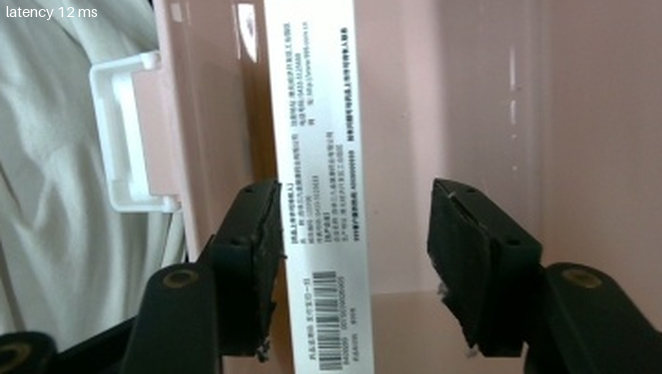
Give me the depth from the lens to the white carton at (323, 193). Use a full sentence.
The camera depth at the white carton at (323, 193) is 0.130 meters.

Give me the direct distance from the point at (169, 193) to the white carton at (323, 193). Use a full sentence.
The actual distance between the point at (169, 193) and the white carton at (323, 193) is close to 0.049 meters.

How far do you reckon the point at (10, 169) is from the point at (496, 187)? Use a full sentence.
The actual distance between the point at (10, 169) and the point at (496, 187) is close to 0.261 meters.

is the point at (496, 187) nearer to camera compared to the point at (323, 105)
Nope

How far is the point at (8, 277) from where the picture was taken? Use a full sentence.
Along the camera's viewing axis, the point at (8, 277) is 0.206 meters out.

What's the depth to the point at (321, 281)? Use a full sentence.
The distance from the camera to the point at (321, 281) is 0.134 meters.

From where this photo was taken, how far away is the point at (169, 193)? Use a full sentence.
The point at (169, 193) appears at a camera distance of 0.099 meters.

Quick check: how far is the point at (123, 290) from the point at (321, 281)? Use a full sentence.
The Euclidean distance from the point at (123, 290) to the point at (321, 281) measures 0.184 meters.

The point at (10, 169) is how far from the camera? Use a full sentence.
The point at (10, 169) appears at a camera distance of 0.203 meters.

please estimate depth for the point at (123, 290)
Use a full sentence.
Looking through the camera, the point at (123, 290) is about 0.257 meters away.

